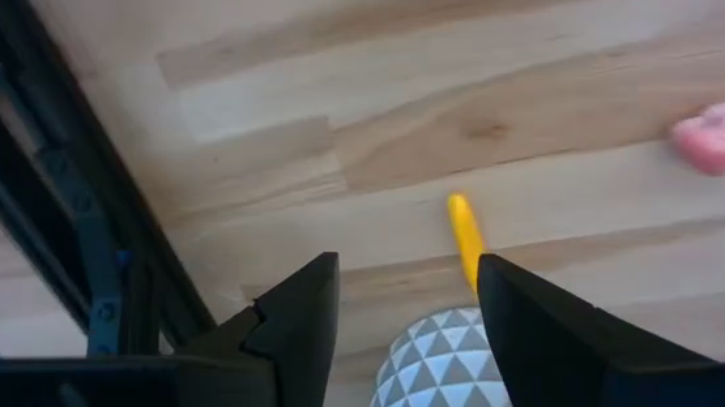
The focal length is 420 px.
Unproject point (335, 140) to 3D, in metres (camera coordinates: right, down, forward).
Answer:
(-0.013, -0.030, 0.200)

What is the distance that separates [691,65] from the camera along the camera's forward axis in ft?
0.533

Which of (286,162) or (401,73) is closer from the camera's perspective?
(401,73)

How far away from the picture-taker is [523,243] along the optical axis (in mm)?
214

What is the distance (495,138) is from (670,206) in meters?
0.089

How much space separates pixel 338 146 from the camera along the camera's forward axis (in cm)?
20.2

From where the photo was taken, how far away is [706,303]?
216 millimetres

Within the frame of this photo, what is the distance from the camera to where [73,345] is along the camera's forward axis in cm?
31.4

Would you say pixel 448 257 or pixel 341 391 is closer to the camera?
pixel 448 257

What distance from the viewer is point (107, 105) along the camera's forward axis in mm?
208

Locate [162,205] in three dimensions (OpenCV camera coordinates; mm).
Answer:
(-110, 1, 234)

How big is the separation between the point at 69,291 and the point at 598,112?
0.287 metres

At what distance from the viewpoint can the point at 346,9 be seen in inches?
6.73

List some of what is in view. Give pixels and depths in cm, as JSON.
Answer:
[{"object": "white patterned bowl", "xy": [452, 369], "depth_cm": 19.7}, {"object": "pink berry", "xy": [716, 140], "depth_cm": 15.7}, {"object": "yellow stick", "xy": [467, 231], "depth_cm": 20.7}]

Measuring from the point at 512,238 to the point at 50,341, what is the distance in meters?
0.335

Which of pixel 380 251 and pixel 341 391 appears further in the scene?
pixel 341 391

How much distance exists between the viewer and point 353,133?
0.648ft

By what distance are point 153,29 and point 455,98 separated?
5.38 inches
